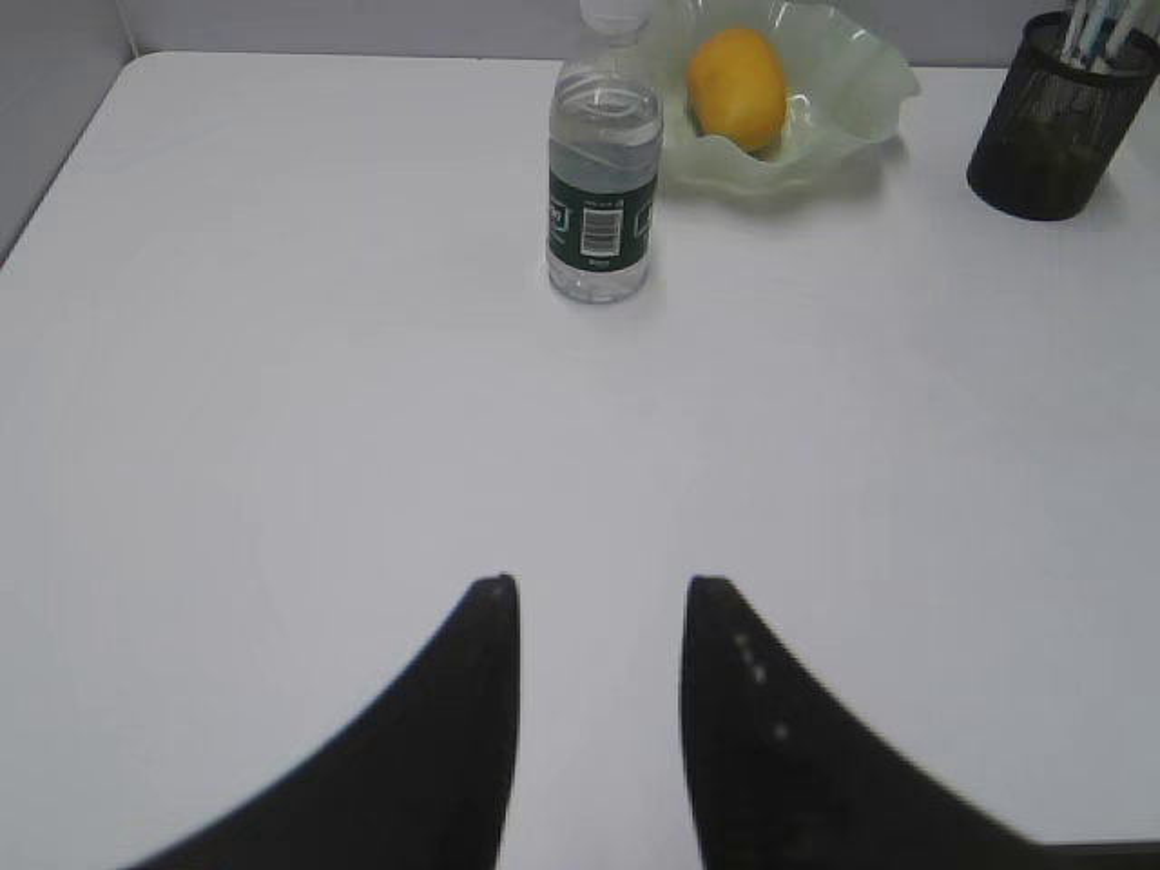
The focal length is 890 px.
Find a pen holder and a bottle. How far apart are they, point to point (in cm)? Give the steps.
Pen holder: at (1061, 118), depth ≈ 53.6 cm
Bottle: at (606, 125), depth ≈ 43.4 cm
Offset across the image ≈ 27.6 cm
Depth offset = 53.6 - 43.4 = 10.2 cm
Straight-line distance = √(offset across the image² + depth offset²) = √(27.6² + 10.2²) = 29.4 cm
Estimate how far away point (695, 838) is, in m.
0.319
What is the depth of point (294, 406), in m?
0.445
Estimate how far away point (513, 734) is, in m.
0.111
